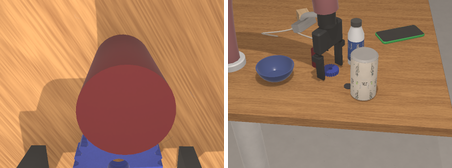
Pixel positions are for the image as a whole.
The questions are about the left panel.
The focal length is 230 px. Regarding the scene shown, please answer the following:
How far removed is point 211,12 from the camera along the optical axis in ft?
0.341

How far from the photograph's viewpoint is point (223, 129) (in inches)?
4.95

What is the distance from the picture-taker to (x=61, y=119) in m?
0.125

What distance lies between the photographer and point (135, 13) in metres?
0.105

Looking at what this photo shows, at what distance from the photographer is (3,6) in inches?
4.19

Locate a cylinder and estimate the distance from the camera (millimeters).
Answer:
[124, 99], 62 millimeters

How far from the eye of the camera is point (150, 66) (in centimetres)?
6.3

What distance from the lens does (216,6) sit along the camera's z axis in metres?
0.103

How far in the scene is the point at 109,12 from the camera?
106 mm
